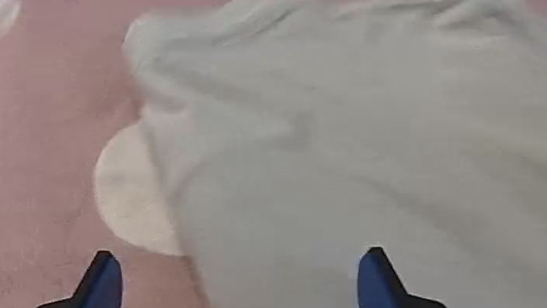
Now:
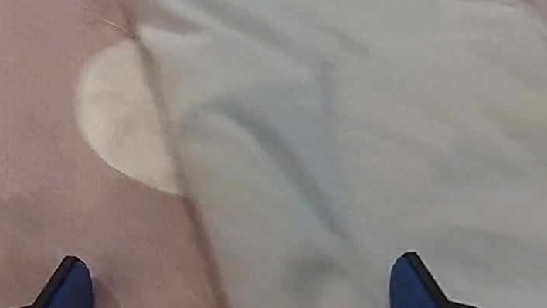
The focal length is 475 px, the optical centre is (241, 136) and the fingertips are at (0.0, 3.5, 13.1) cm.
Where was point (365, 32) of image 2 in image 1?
[346, 87]
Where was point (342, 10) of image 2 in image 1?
[317, 72]
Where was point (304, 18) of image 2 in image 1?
[287, 82]
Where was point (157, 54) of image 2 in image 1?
[156, 133]
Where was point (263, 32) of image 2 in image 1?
[243, 106]
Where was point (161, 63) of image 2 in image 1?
[159, 140]
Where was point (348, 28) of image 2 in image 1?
[330, 85]
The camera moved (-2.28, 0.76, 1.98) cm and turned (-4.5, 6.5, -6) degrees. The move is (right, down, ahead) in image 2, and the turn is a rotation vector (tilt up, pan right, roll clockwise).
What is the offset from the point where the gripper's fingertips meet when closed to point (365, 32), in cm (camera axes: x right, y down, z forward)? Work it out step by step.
Match in image 1: (346, 87)
Lens distortion: small
Without the rotation = (346, 87) rotated by (4.5, -6.5, 6) degrees = (298, 59)
Parallax in x = 298 − 365 = -67 px
Pixels from centre = 298 − 241 = 57 px
Depth = (focal length × move right − pixels from centre × move ahead) / parallax = (475 × (-2.28) − 57 × 1.98) / (-67) = (-1083 − 112.86) / (-67) = -1195.86 / (-67) = 17.8 cm
Right of the camera ≈ 4.8 cm
Down from the camera ≈ -4.0 cm
Offset = (right, down, depth) − fingertips = (4.8, -4.0, 17.8) − (0.0, 3.5, 13.1) = (4.8, -7.5, 4.7) cm
If I closed now, would that point be between the fingertips? no
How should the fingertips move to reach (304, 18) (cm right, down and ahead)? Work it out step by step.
Match in image 1: (287, 82)
Lens distortion: small
Without the rotation = (287, 82) rotated by (4.5, -6.5, 6) degrees = (241, 47)
Parallax in x = 241 − 304 = -63 px
Pixels from centre = 241 − 241 = 0 px
Depth = (focal length × move right − pixels from centre × move ahead) / parallax = (475 × (-2.28) − 0 × 1.98) / (-63) = (-1083 − 0) / (-63) = -1083 / (-63) = 17.2 cm
Right of the camera ≈ 2.3 cm
Down from the camera ≈ -4.4 cm
Offset = (right, down, depth) − fingertips = (2.3, -4.4, 17.2) − (0.0, 3.5, 13.1) = (2.3, -7.9, 4.1) cm
If I closed now, would that point be between the fingertips? no
